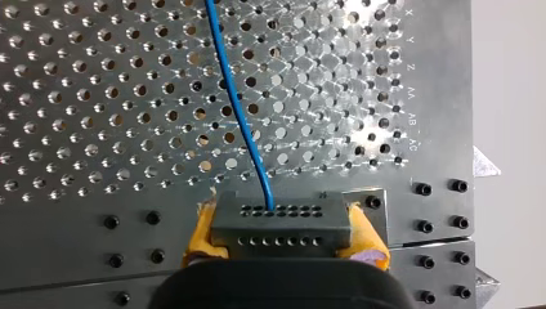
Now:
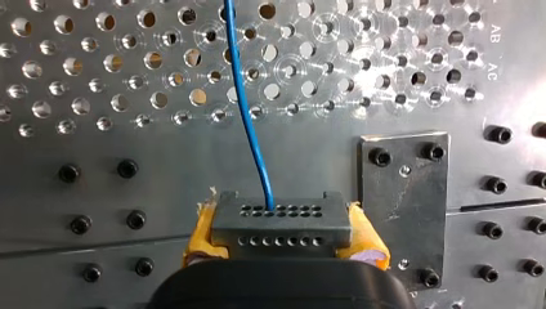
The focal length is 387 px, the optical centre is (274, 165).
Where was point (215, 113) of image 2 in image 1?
[217, 177]
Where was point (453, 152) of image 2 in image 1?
[390, 202]
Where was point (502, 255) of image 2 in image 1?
[437, 282]
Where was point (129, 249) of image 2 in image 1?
[152, 279]
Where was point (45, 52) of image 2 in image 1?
[101, 138]
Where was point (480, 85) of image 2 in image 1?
[405, 154]
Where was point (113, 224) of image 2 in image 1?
[141, 260]
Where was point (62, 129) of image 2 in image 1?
[109, 190]
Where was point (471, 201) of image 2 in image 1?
[408, 239]
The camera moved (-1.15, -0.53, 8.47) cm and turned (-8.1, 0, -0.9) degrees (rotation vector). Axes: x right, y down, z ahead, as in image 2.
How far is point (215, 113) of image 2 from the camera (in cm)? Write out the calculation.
Same point in image 1: (217, 177)
Lens distortion: small
Corrected for the turn = (217, 177) rotated by (8.1, 0, 0.9) degrees = (217, 121)
Parallax in y = 121 - 113 = 8 px, too small to triangulate
Estimated depth ~ 21.0 cm
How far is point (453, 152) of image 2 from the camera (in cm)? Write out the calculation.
Same point in image 1: (390, 202)
Lens distortion: small
Corrected for the turn = (390, 202) rotated by (8.1, 0, 0.9) degrees = (389, 149)
Parallax in x = 389 - 453 = -64 px
Pixels from centre = 389 - 274 = 115 px
Depth = (focal length * move right - pixels from centre * move ahead) / parallax = (387 * (-1.15) - 115 * 8.47) / (-64) = (-445.05 - 974.05) / (-64) = -1419.1 / (-64) = 22.2 cm
